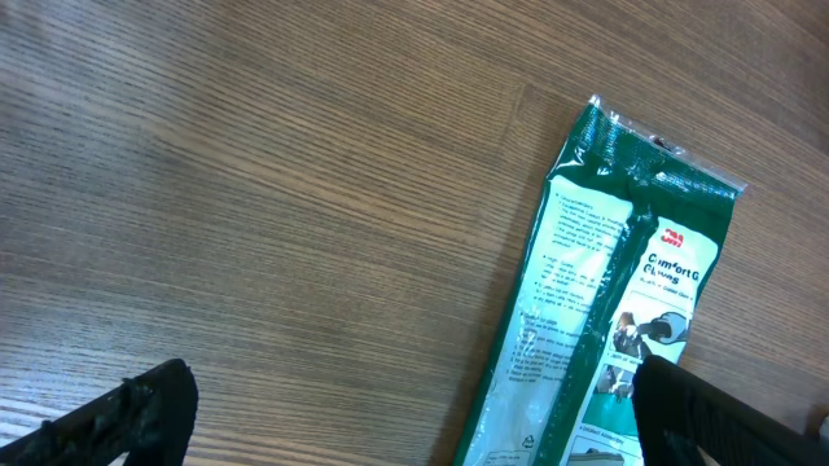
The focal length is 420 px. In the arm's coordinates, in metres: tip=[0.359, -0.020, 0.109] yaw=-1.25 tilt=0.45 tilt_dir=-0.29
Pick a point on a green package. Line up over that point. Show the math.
Green package: pixel (631, 220)
Going straight down, the gripper lands at: (345, 279)
Gap right in the image ≈ 0.162 m
Gap up in the image ≈ 0.031 m
Image right, in the arm's axes = (cos(yaw), sin(yaw)) = (cos(-1.25), sin(-1.25)) = (0.315, -0.949)
Image up, in the arm's axes = (-sin(yaw), cos(yaw)) = (0.949, 0.315)
Move = gap right * image right + gap up * image up = 0.162 * (0.315, -0.949) + 0.031 * (0.949, 0.315) = (0.080, -0.144) m
Target = tip + move = (0.359, -0.020) + (0.080, -0.144) = (0.439, -0.164) m
Distance to move = sqrt(0.080^2 + (-0.144)^2) = 0.165 m
Lined up already (within 0.02 m)? 0.165 >= 0.02, so no
